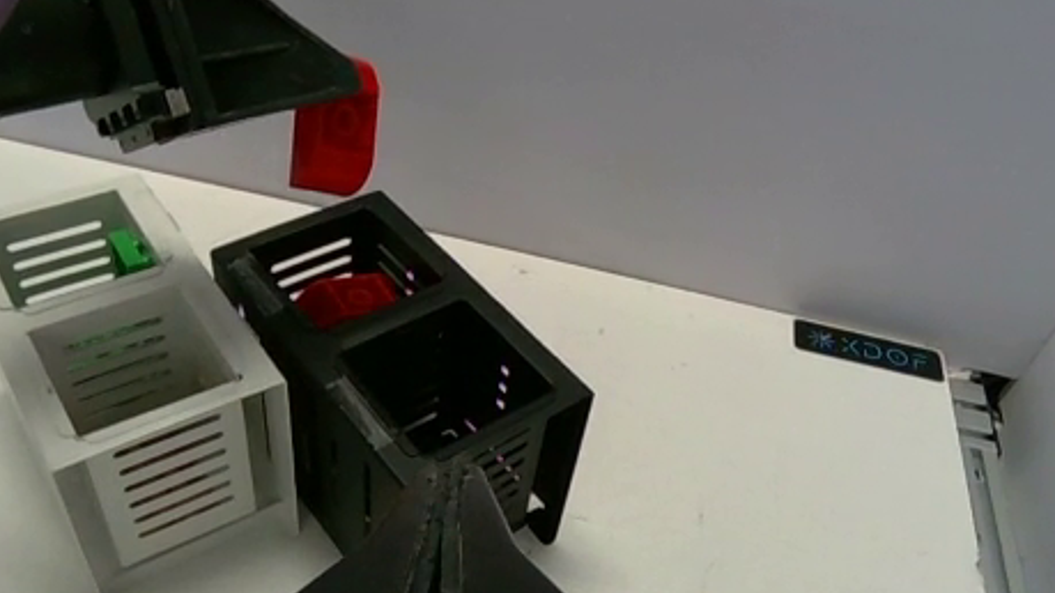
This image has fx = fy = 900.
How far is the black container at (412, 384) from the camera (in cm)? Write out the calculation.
True size ≈ 13.0 cm
Opposite edges: (295, 429), (532, 337)
Size in the image = √((532 − 295)² + (429 − 337)²) = 254 px
Depth = focal length × true size ÷ size in the image = 900 × 13.0 ÷ 254 = 46.1 cm
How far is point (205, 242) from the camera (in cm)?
67.6
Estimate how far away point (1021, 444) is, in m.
0.643
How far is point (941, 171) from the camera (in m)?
0.582
